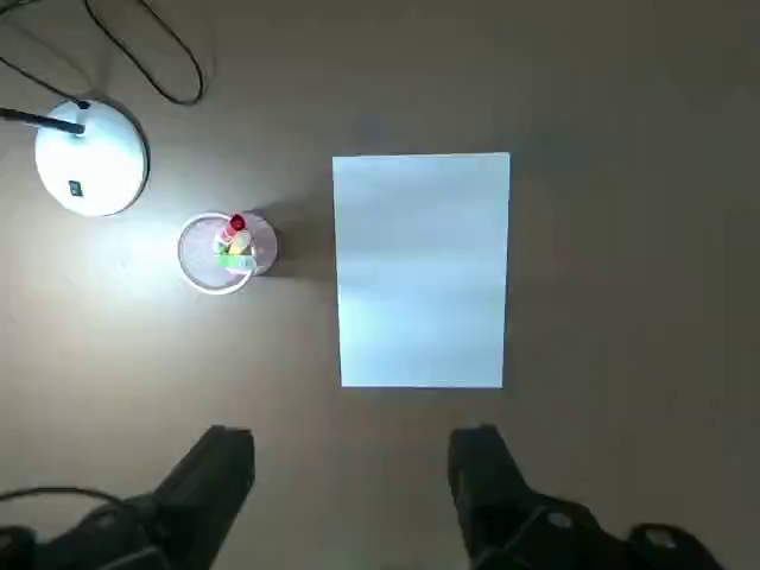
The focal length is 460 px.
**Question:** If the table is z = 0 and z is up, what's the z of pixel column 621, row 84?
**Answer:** 0 millimeters

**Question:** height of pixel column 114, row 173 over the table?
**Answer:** 20 millimeters

